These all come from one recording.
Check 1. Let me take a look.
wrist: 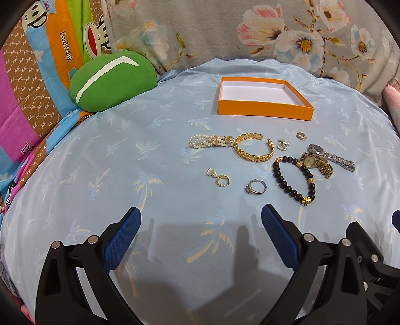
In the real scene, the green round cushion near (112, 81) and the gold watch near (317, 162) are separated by 60.9 cm, point to point.
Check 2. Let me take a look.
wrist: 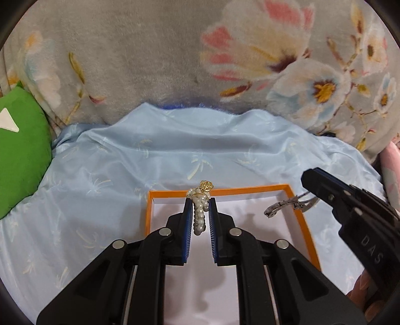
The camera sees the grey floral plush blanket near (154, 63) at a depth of 19.7 cm.
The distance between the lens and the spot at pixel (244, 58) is 19.4 cm.
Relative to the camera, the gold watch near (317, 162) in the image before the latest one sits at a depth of 16.6 cm.
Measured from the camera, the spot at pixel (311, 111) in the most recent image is 26.9 cm away.
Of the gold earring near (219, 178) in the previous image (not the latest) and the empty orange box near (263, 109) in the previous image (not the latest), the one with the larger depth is the empty orange box.
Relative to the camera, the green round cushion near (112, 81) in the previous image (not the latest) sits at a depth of 42.3 cm.
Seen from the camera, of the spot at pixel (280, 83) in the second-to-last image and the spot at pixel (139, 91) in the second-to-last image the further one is the spot at pixel (139, 91) in the second-to-last image.
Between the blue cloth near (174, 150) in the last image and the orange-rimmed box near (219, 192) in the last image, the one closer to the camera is the orange-rimmed box.
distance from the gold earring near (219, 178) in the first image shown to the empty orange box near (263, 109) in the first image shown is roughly 18.4 cm
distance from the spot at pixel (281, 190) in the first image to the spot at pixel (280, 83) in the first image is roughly 39.6 cm
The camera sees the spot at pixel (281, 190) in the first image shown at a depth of 15.5 cm.
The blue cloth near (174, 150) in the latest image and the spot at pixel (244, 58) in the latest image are 18.8 cm apart.
